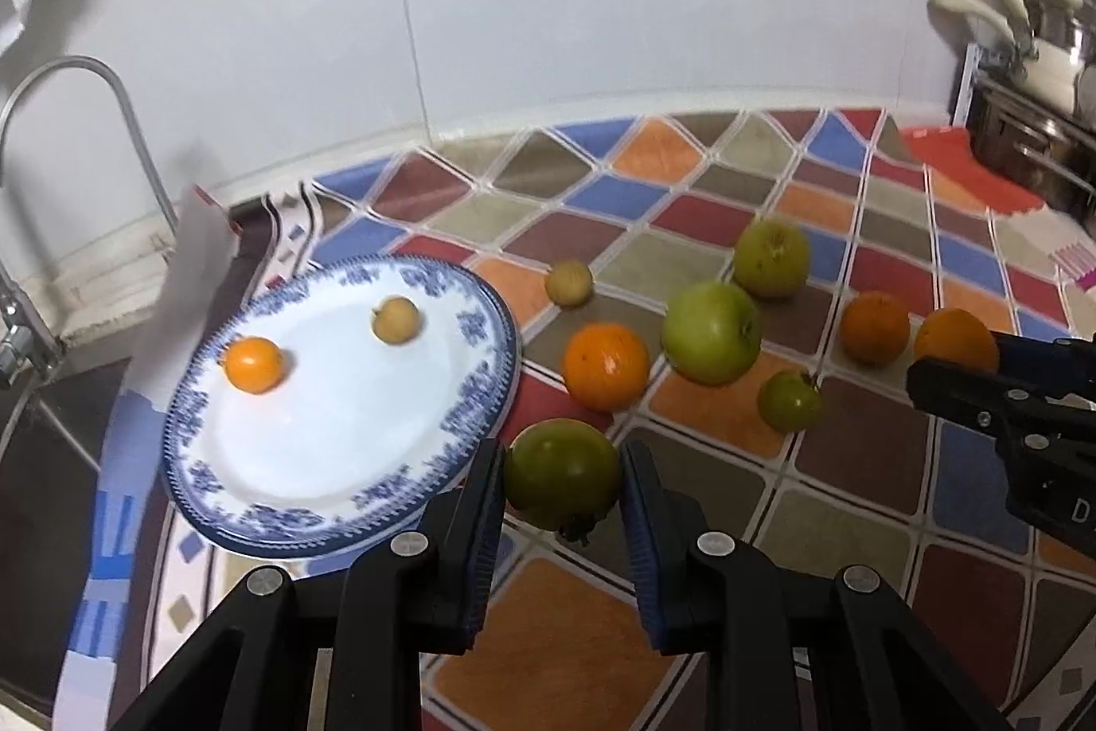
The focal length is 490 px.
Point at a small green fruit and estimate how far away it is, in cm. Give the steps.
Pixel: (562, 469)
Edge pixels: (508, 448), (615, 502)
Apparent span = √((615 − 508)² + (502 − 448)²) = 120 px
Actual span ≈ 2.8 cm
Depth = focal length × actual span / apparent span = 490 × 2.8 / 120 = 11.4 cm
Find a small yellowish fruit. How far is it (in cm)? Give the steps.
Pixel: (567, 283)
Edge pixels: (545, 291), (593, 279)
Apparent span = √((593 − 545)² + (291 − 279)²) = 49 px
Actual span ≈ 2.8 cm
Depth = focal length × actual span / apparent span = 490 × 2.8 / 49 = 28.0 cm
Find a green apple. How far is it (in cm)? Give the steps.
Pixel: (711, 332)
Edge pixels: (707, 386), (716, 281)
Apparent span = √((716 − 707)² + (386 − 281)²) = 105 px
Actual span ≈ 4.9 cm
Depth = focal length × actual span / apparent span = 490 × 4.9 / 105 = 22.9 cm
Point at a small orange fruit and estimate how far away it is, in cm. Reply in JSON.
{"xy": [252, 365], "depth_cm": 23.3}
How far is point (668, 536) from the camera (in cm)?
8.0
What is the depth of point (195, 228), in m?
0.31
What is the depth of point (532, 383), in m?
0.24
